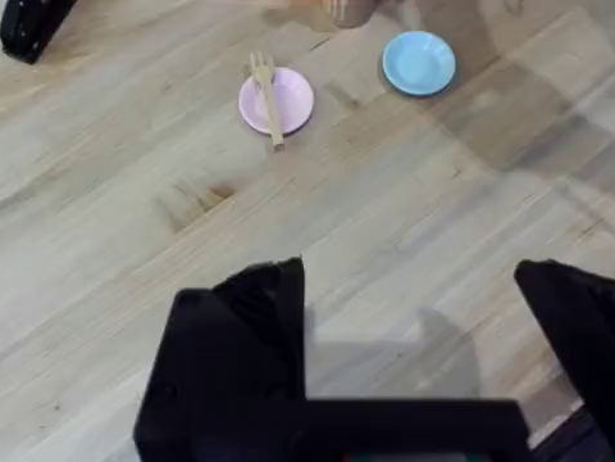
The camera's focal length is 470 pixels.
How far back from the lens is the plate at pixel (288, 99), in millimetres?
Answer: 503 mm
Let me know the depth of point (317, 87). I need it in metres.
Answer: 0.513 m
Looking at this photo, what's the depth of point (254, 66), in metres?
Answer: 0.515 m
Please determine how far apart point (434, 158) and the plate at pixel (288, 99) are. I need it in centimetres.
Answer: 16.7 cm
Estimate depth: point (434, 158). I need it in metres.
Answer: 0.490 m
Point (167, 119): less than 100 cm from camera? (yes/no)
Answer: yes
